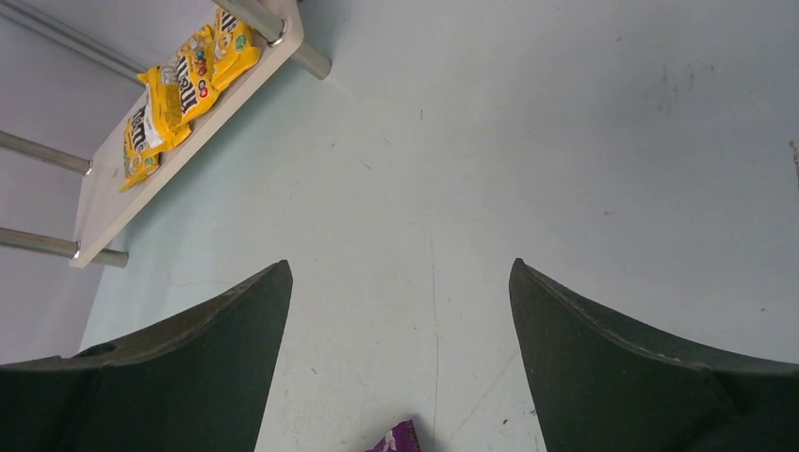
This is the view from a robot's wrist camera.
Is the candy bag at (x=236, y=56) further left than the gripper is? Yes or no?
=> Yes.
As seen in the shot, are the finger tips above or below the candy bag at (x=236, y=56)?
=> Below.
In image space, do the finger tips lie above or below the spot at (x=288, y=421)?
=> Above.
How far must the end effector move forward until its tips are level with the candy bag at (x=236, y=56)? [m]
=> 0.300 m.
